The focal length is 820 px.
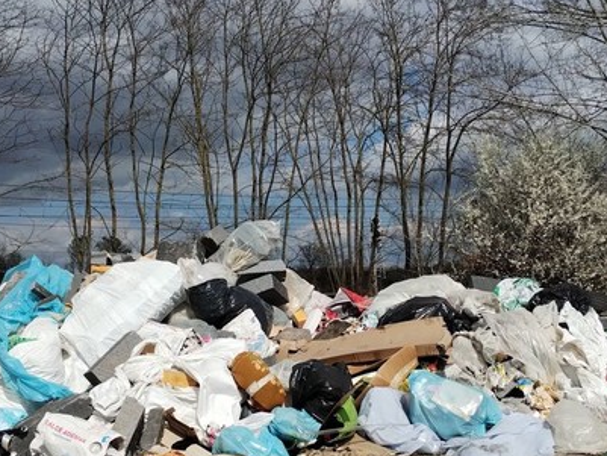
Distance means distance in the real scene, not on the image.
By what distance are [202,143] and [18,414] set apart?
880 centimetres

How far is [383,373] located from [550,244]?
580 cm

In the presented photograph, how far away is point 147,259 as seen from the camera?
27.3ft

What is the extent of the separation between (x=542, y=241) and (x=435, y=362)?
16.3 ft

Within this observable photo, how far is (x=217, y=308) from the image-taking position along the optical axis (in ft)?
26.0

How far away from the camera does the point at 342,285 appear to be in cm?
1579

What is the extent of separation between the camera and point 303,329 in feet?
27.9

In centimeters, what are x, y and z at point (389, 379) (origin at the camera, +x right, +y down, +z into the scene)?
(69, 122, 650)

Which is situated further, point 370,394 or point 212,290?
point 212,290

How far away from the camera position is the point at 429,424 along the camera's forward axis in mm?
5921

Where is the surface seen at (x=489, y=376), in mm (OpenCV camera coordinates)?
(1561, 1247, 6816)

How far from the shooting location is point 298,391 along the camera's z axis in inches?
241

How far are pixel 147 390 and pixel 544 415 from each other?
121 inches

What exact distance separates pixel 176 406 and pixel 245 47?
9.91 metres

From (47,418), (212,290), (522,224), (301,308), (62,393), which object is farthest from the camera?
(522,224)

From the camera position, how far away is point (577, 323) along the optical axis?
24.6ft

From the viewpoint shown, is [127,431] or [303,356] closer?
[127,431]

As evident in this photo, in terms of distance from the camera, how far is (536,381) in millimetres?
6839

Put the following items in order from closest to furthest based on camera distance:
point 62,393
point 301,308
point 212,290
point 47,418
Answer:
1. point 47,418
2. point 62,393
3. point 212,290
4. point 301,308

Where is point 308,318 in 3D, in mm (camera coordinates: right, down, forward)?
(50, 1018, 9078)

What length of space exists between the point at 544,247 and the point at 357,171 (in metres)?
5.43

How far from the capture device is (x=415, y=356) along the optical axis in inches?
272
